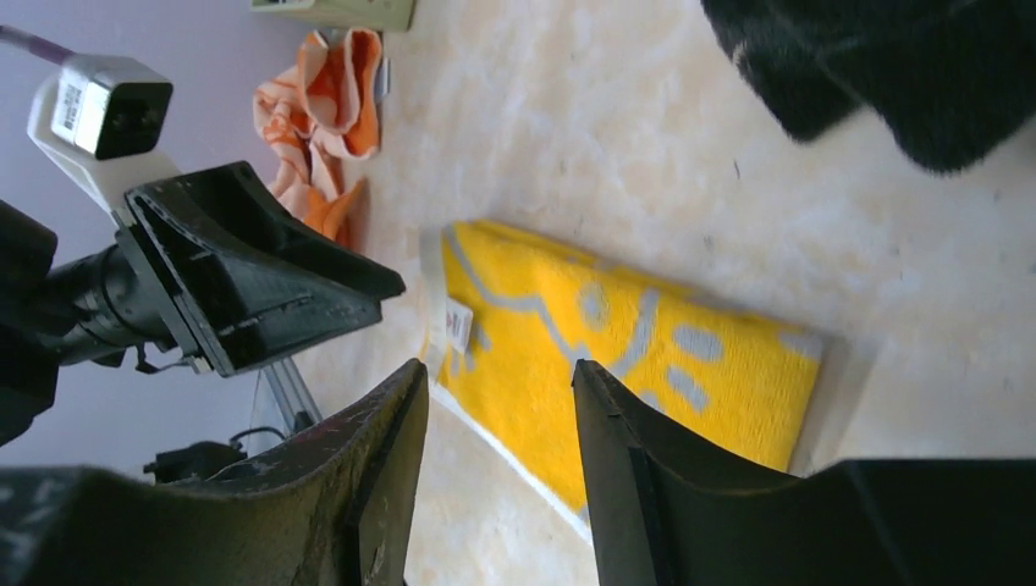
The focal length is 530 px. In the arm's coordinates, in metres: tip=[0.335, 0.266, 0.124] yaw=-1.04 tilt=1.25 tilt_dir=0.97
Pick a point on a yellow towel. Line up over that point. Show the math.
Yellow towel: at (717, 365)
Spot straight below the gripper: (680, 374)
Offset right in the image ≈ 0.015 m
Offset up in the image ≈ 0.003 m
Image right, in the arm's axes = (cos(yaw), sin(yaw)) = (cos(-1.04), sin(-1.04)) = (0.506, -0.862)
Image up, in the arm's axes = (-sin(yaw), cos(yaw)) = (0.862, 0.506)
Move = offset right × image right + offset up × image up = 0.015 × (0.506, -0.862) + 0.003 × (0.862, 0.506) = (0.010, -0.011) m
Target = tip + move = (0.335, 0.266) + (0.010, -0.011) = (0.345, 0.255) m
Distance to move = √(0.010² + (-0.011)²) = 0.015 m
Lined up already (within 0.02 m)? 0.015 < 0.02, so yes
